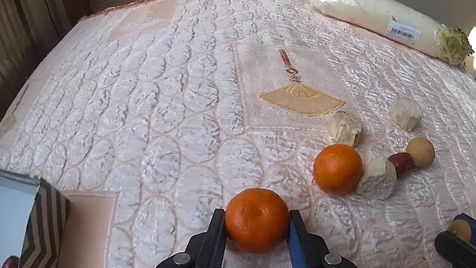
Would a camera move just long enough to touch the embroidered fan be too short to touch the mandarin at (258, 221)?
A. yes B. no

B

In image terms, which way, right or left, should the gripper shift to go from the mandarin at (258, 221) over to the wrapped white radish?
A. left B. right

B

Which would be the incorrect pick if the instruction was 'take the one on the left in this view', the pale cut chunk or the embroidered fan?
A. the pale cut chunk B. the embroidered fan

A

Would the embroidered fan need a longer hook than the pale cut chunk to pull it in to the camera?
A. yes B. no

A

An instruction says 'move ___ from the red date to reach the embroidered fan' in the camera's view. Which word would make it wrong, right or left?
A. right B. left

A

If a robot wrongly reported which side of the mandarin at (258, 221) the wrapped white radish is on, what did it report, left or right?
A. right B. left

B

